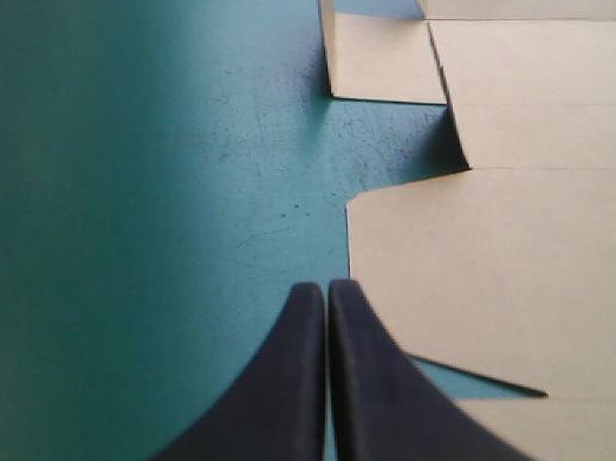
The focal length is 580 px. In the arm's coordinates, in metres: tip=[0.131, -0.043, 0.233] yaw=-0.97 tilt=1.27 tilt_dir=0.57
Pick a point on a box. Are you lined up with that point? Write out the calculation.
Box: pixel (538, 248)
Going straight down, the gripper lands: below the image
Gap right in the image: about 0.161 m
Gap up in the image: about 0.196 m
Image right, in the arm's axes = (cos(yaw), sin(yaw)) = (cos(-0.97), sin(-0.97)) = (0.565, -0.825)
Image up, in the arm's axes = (-sin(yaw), cos(yaw)) = (0.825, 0.565)
Move = gap right * image right + gap up * image up = 0.161 * (0.565, -0.825) + 0.196 * (0.825, 0.565) = (0.253, -0.022) m
New position = tip + move = (0.131, -0.043) + (0.253, -0.022) = (0.384, -0.065) m
Distance to move = sqrt(0.253^2 + (-0.022)^2) = 0.254 m
Lined up (within 0.02 m)? 0.254 >= 0.02, so no
